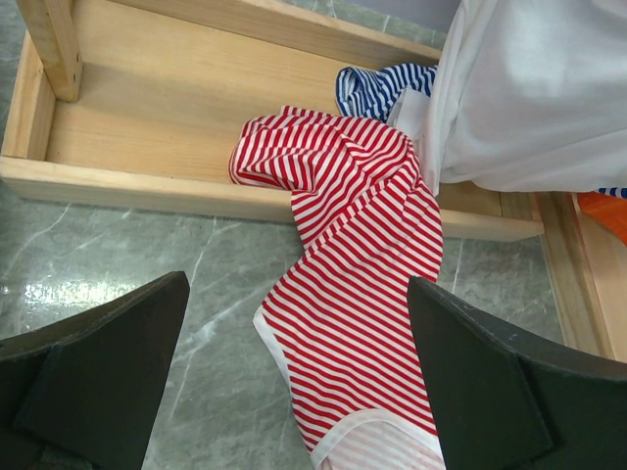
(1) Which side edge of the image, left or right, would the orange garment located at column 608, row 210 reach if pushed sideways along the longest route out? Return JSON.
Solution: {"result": "left"}
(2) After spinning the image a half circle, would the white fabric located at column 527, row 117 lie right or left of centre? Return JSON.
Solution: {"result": "left"}
